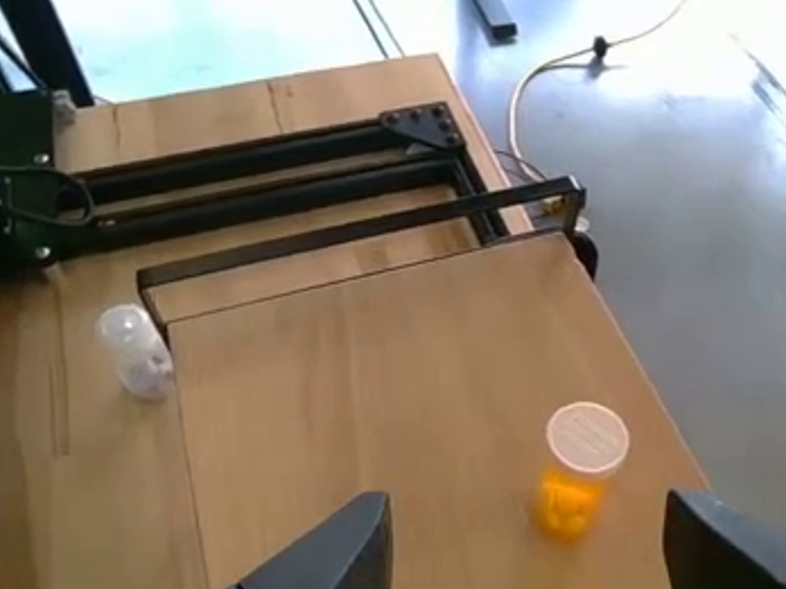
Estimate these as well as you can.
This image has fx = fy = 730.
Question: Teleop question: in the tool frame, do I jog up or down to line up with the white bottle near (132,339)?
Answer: down

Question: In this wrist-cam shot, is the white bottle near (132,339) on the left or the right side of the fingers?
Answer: left

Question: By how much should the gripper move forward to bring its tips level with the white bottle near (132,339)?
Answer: about 33.1 cm

